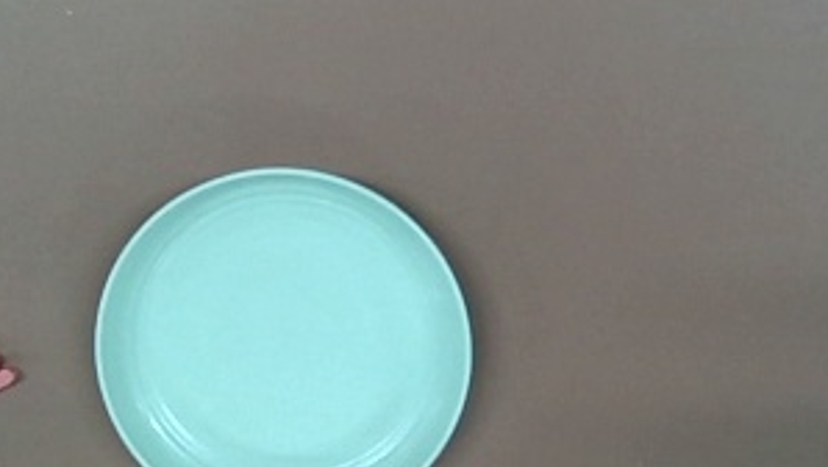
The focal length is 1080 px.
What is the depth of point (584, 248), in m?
0.579
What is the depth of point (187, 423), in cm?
59.2
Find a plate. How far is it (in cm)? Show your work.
Position in the image: (282, 334)
Edges: (95, 348), (470, 348)
Size in pixels = 470 - 95 = 375 px
Physical size ≈ 19.8 cm
Distance from the camera = focal length · physical size / size in pixels = 1080 · 19.8 / 375 = 57.0 cm
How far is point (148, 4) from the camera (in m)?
0.558
